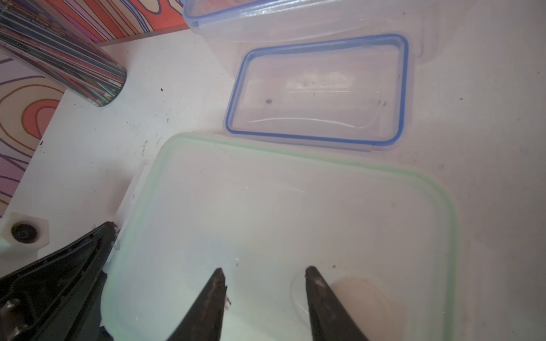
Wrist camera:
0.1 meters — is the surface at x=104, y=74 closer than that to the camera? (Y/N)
N
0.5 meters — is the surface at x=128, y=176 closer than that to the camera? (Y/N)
Y
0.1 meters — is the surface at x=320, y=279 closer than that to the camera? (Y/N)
Y
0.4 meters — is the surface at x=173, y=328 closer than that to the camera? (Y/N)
Y
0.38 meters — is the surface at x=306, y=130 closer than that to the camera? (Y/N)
Y
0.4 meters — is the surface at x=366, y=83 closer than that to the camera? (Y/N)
Y
